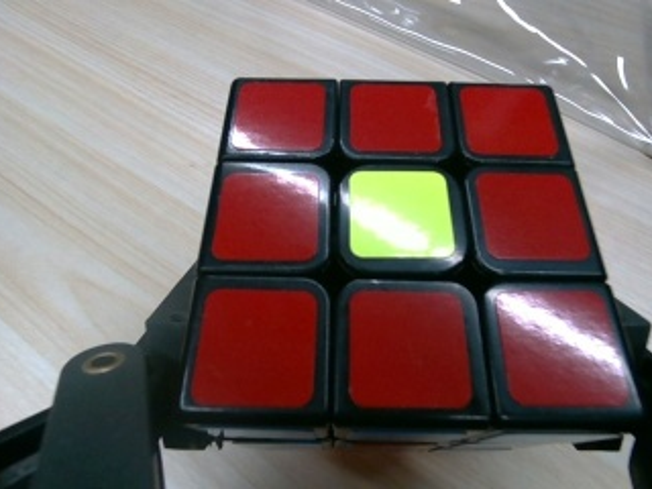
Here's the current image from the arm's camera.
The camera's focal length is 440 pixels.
What's the z-distance of the cube at [406, 251] from the camera? No need to be exact. Don't guess: give 'NOT_FOUND' if it isn't shown.
56 mm
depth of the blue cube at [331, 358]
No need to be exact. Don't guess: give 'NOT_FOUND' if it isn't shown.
NOT_FOUND
